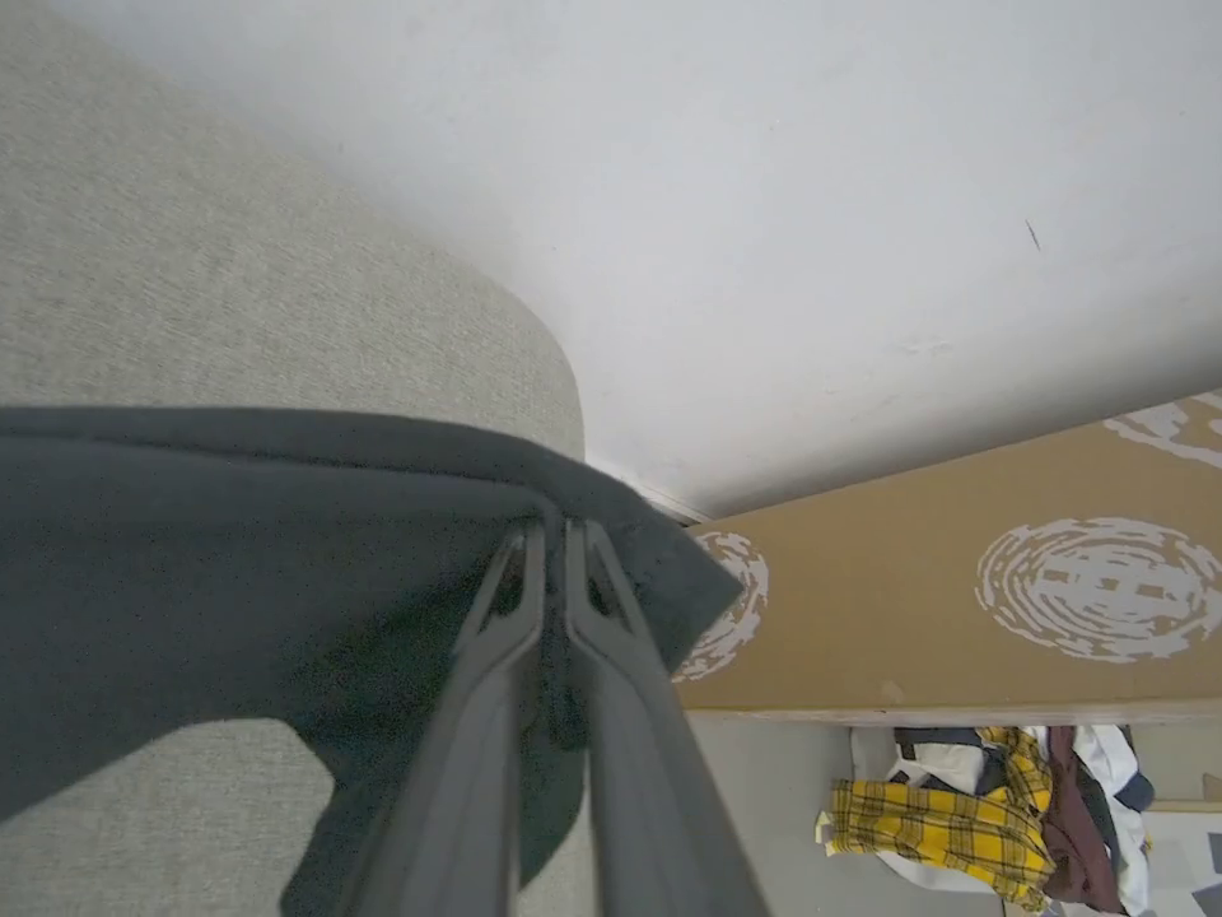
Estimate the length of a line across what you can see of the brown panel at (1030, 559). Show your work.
Actual size ≈ 23.8 cm
Opposite edges: (1017, 443), (1048, 717)
Size in pixels = sqrt((1048 - 1017)^2 + (717 - 443)^2) = 276 px
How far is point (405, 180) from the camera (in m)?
0.41
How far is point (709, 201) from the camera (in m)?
0.42
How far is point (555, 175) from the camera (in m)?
0.40
